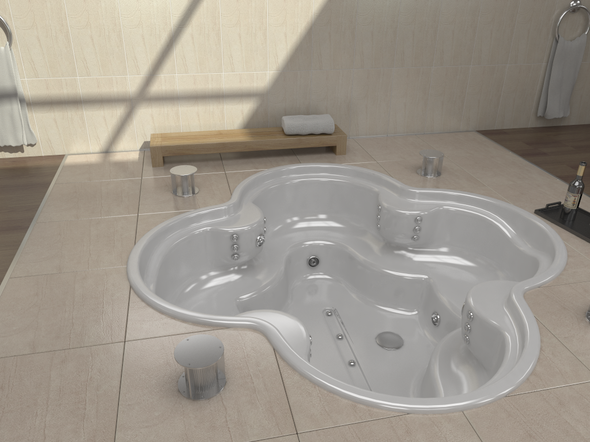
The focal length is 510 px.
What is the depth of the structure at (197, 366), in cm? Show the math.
Edge pixels: (199, 334), (199, 399)
True span ≈ 20.1 cm
Apparent span = 399 − 334 = 65 px
Depth = focal length × true span ÷ apparent span = 510 × 20.1 ÷ 65 = 157.7 cm
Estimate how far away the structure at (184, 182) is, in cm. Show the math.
Edge pixels: (185, 164), (185, 196)
True span ≈ 17.8 cm
Apparent span = 196 − 164 = 32 px
Depth = focal length × true span ÷ apparent span = 510 × 17.8 ÷ 32 = 283.7 cm
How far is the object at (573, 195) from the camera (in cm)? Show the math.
Edge pixels: (584, 161), (566, 220)
True span ≈ 31.3 cm
Apparent span = √((584 − 566)² + (220 − 161)²) = 62 px
Depth = focal length × true span ÷ apparent span = 510 × 31.3 ÷ 62 = 257.5 cm
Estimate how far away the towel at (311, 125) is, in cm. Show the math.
Edge pixels: (281, 125), (334, 123)
True span ≈ 35.9 cm
Apparent span = √((334 − 281)² + (125 − 123)²) = 53 px
Depth = focal length × true span ÷ apparent span = 510 × 35.9 ÷ 53 = 345.5 cm
